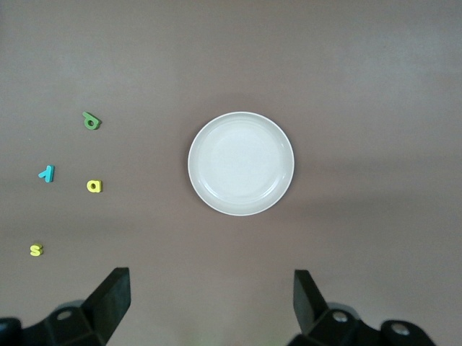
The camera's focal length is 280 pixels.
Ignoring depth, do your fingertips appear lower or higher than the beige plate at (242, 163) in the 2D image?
lower

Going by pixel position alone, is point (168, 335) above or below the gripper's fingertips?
below

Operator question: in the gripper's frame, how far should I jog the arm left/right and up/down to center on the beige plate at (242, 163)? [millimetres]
right by 33 millimetres / up by 36 millimetres

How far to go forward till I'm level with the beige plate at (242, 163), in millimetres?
386 millimetres

